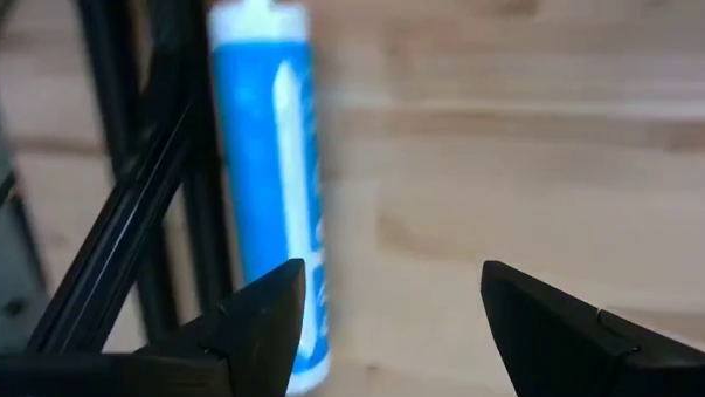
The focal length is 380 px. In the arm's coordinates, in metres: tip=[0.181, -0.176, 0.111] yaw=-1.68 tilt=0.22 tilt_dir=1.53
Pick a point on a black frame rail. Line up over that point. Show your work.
Black frame rail: at (142, 211)
Spot straight below the gripper: (430, 173)
Offset right in the picture ≈ -0.143 m
Offset up in the picture ≈ -0.011 m
Picture right, in the arm's axes = (cos(yaw), sin(yaw)) = (cos(-1.68), sin(-1.68)) = (-0.109, -0.994)
Picture up, in the arm's axes = (-sin(yaw), cos(yaw)) = (0.994, -0.109)
Move = offset right * picture right + offset up * picture up = -0.143 * (-0.109, -0.994) + (-0.011) * (0.994, -0.109) = (0.005, 0.143) m
New position = tip + move = (0.181, -0.176) + (0.005, 0.143) = (0.186, -0.033) m
Length of the move = sqrt(0.005^2 + 0.143^2) = 0.143 m
Lined up already (within 0.02 m)? 0.143 >= 0.02, so no
